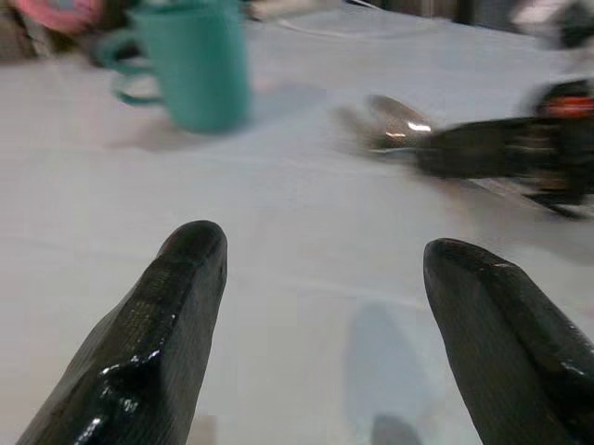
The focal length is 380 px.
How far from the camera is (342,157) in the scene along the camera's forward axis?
27.0cm

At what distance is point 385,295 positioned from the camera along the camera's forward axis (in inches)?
6.83

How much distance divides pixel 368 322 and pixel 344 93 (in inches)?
10.37

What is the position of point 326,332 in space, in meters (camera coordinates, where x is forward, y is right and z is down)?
(0.160, 0.012, 0.047)

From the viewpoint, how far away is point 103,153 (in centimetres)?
30.3

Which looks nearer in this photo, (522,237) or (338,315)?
(338,315)

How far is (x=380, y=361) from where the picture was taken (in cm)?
14.8

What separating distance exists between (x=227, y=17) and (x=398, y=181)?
0.170 m

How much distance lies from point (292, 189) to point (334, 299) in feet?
0.304

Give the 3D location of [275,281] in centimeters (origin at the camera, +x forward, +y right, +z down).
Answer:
(18.4, -1.1, 2.9)

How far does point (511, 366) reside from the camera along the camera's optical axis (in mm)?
63

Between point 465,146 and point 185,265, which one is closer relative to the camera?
point 185,265

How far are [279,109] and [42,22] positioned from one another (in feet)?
1.400

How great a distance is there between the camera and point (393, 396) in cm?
13.7

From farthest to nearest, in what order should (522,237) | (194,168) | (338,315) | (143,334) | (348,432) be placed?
(194,168)
(522,237)
(338,315)
(348,432)
(143,334)

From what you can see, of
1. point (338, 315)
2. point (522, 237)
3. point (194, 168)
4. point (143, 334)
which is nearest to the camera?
point (143, 334)

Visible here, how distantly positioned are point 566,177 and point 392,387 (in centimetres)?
13.2

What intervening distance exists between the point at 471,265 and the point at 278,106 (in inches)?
11.87

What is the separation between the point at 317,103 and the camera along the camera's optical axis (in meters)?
0.349

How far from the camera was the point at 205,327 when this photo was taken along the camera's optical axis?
0.081 metres

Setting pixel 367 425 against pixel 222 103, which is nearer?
pixel 367 425

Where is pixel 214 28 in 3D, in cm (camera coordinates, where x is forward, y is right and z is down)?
(26.5, -5.9, -13.6)

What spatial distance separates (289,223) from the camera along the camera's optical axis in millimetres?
217
